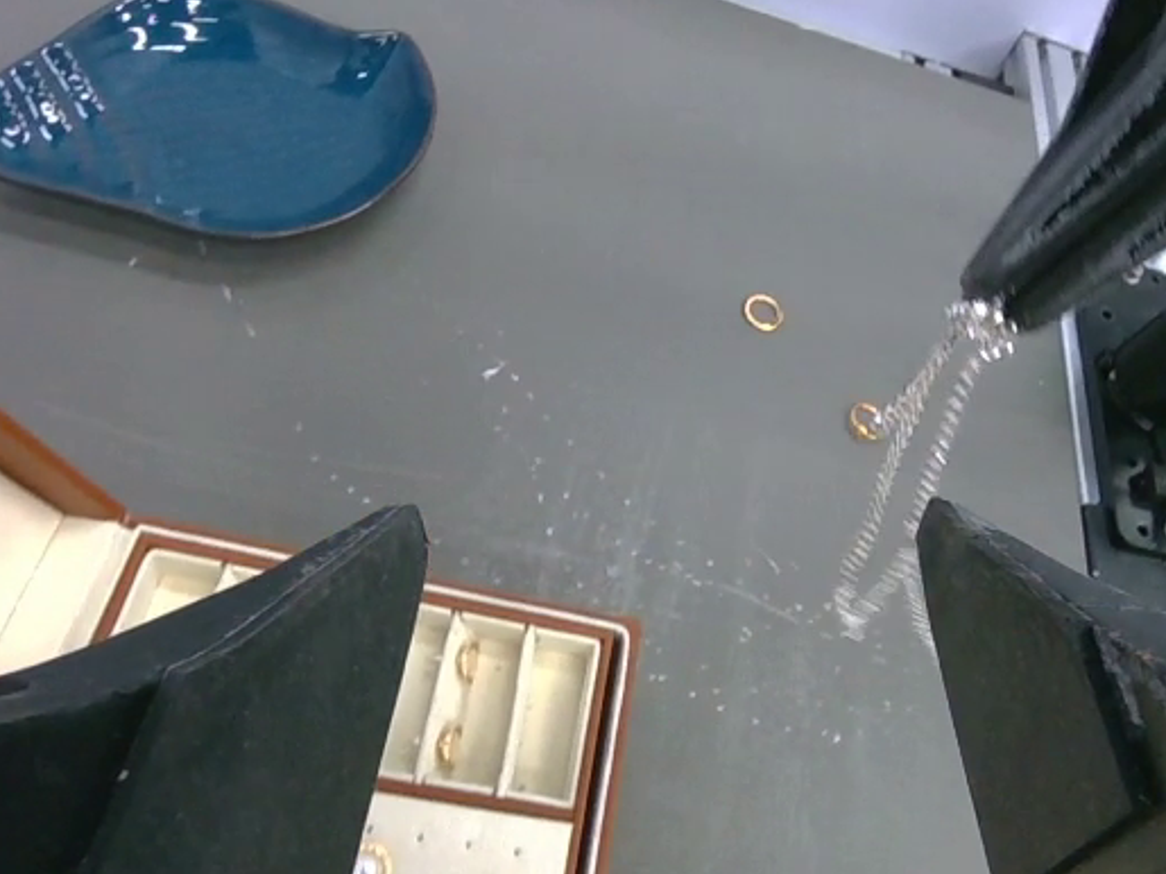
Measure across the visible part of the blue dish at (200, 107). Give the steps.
Physical span ≈ 17.4 cm
Opposite edges: (25, 58), (414, 164)
Span in pixels = √((414 - 25)² + (164 - 58)²) = 403 px
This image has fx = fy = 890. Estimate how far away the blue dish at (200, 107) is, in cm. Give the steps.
Distance from the camera = focal length · physical span / span in pixels = 890 · 17.4 / 403 = 38.4 cm
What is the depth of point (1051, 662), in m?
0.10
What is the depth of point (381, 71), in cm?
44.8
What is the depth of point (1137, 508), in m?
0.46
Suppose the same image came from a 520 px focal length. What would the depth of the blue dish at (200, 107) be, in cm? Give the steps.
Distance from the camera = focal length · physical span / span in pixels = 520 · 17.4 / 403 = 22.5 cm
